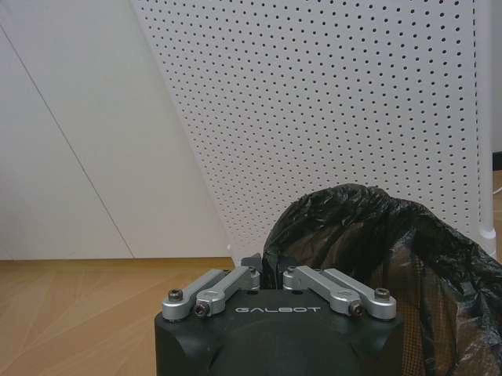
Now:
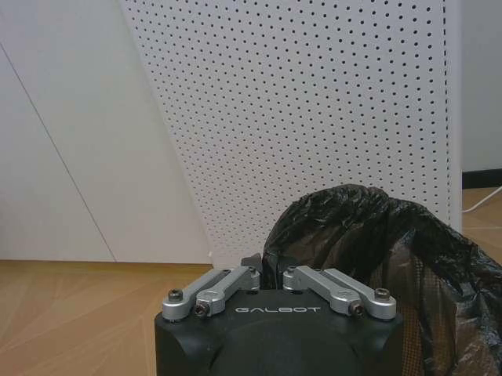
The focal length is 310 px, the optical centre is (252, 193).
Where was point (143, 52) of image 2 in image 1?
[157, 51]
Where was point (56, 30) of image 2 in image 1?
[72, 34]
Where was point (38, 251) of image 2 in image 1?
[59, 250]
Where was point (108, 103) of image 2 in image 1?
[124, 104]
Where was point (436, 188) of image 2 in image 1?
[453, 182]
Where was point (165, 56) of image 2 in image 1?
[179, 56]
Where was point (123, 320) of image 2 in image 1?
[142, 316]
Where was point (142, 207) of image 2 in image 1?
[158, 206]
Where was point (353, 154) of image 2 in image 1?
[368, 149]
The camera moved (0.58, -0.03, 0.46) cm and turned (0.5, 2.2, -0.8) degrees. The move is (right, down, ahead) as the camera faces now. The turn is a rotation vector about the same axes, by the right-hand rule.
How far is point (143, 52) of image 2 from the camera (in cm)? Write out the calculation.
Same point in image 1: (157, 51)
Lens distortion: small
Corrected for the turn = (157, 51) rotated by (-0.5, -2.2, 0.8) degrees = (146, 51)
Shift in x = 146 - 143 = 3 px, too small to triangulate
Depth by eye ≈ 58.4 cm
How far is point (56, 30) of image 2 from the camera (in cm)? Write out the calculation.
Same point in image 1: (72, 34)
Lens distortion: small
Corrected for the turn = (72, 34) rotated by (-0.5, -2.2, 0.8) degrees = (59, 31)
Shift in x = 59 - 56 = 3 px, too small to triangulate
Depth by eye ≈ 68.0 cm
